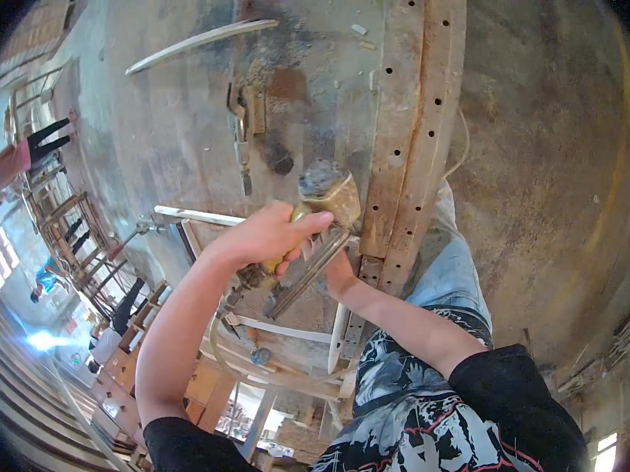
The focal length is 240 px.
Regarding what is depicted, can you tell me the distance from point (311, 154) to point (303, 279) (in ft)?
0.714

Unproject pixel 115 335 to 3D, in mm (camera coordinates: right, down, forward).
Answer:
(-2441, 1195, 2008)

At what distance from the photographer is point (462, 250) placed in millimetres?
483

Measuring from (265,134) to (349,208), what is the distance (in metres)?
0.219

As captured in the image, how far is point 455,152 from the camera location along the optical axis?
866mm

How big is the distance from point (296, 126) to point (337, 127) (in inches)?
2.90

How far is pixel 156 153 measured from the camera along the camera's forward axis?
1.616 ft

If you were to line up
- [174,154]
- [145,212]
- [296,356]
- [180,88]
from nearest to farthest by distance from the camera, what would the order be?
[180,88], [174,154], [145,212], [296,356]

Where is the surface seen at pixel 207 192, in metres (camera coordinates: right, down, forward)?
(-0.258, -0.106, 0.538)

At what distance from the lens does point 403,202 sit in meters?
0.364

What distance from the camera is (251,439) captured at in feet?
3.652

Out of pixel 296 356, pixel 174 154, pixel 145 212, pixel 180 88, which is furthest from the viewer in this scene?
pixel 296 356

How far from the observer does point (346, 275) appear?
17.87 inches

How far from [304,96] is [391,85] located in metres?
0.156

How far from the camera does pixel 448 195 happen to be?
728 mm

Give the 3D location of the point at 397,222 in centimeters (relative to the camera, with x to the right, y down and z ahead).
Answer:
(13.8, -2.3, 39.0)

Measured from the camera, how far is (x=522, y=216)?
94.4 centimetres

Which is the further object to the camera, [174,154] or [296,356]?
[296,356]

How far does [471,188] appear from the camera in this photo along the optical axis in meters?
0.977

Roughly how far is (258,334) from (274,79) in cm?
86.0

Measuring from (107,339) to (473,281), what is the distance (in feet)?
11.109

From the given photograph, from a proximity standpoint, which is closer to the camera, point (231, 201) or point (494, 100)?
point (231, 201)

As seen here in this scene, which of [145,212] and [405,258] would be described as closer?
[405,258]
